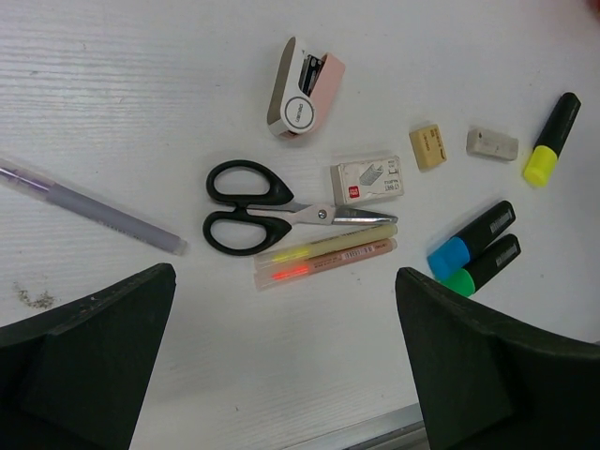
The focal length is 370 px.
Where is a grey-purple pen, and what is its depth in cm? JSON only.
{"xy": [38, 187], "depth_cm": 20.6}
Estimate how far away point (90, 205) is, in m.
0.21
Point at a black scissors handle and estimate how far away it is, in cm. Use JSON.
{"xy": [277, 196], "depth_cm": 25.6}
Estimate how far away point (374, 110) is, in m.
0.29
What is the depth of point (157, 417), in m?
0.24
